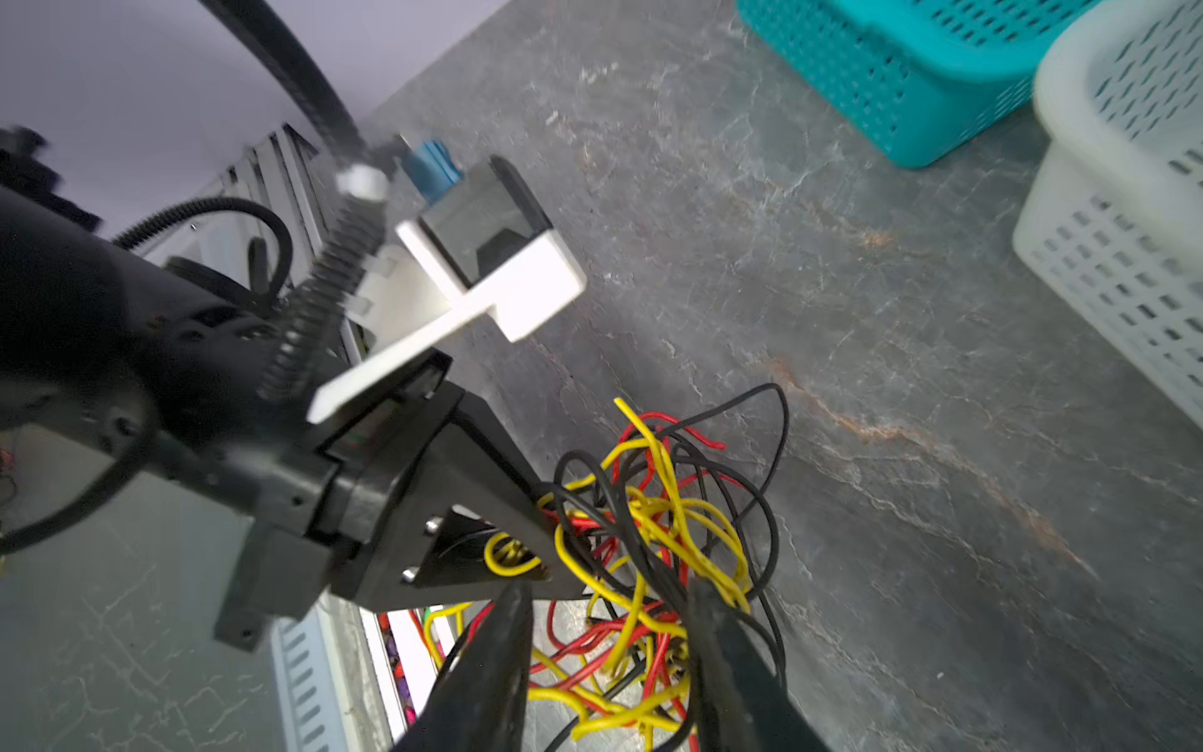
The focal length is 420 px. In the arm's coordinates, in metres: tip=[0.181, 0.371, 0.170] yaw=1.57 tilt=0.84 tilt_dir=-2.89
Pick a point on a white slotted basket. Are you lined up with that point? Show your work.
White slotted basket: pixel (1109, 233)
Spot straight below the gripper: (642, 576)
Gap right in the picture ≈ 0.184 m
Gap up in the picture ≈ 0.115 m
Picture right, in the arm's axes = (cos(yaw), sin(yaw)) = (cos(1.57), sin(1.57)) = (0.001, 1.000)
Picture up, in the arm's axes = (-sin(yaw), cos(yaw)) = (-1.000, 0.001)
Move = gap right × picture right + gap up × picture up = 0.184 × (0.001, 1.000) + 0.115 × (-1.000, 0.001) = (-0.115, 0.184) m
New position = tip + move = (0.181, 0.371) + (-0.115, 0.184) = (0.066, 0.555) m
Length of the move = √((-0.115)² + 0.184²) = 0.217 m
Lined up (within 0.02 m)? 0.217 ≥ 0.02, so no
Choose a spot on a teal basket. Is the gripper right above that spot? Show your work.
Teal basket: pixel (925, 69)
Spot straight below the gripper: (642, 576)
Gap right in the picture ≈ 0.125 m
Gap up in the picture ≈ 0.184 m
Picture right, in the arm's axes = (cos(yaw), sin(yaw)) = (cos(1.57), sin(1.57)) = (0.001, 1.000)
Picture up, in the arm's axes = (-sin(yaw), cos(yaw)) = (-1.000, 0.001)
Move = gap right × picture right + gap up × picture up = 0.125 × (0.001, 1.000) + 0.184 × (-1.000, 0.001) = (-0.184, 0.125) m
New position = tip + move = (0.181, 0.371) + (-0.184, 0.125) = (-0.003, 0.496) m
Length of the move = √((-0.184)² + 0.125²) = 0.222 m
Lined up (within 0.02 m)? 0.222 ≥ 0.02, so no
